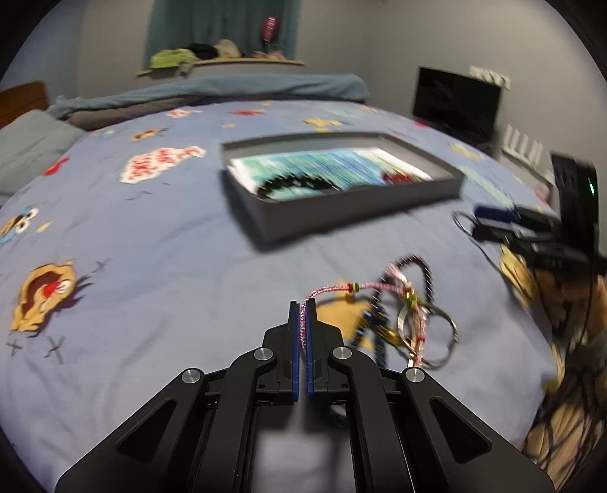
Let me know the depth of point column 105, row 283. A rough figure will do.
It's roughly 0.13 m from the lens.

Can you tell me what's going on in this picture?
A black gripper is reaching toward a small pile of bracelets on a bed with a cartoon-patterned blue sheet, with an open grey box behind them and another gripper held at the right.

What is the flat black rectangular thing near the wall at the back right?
A dark screen, probably a TV or monitor

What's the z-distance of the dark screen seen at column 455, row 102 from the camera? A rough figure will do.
Estimated at 1.09 m.

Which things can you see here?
A patterned bed sheet, a grey open box with dark beads inside, a small pile of bracelets, a pillow, a dark screen, a curtain and two grippers.

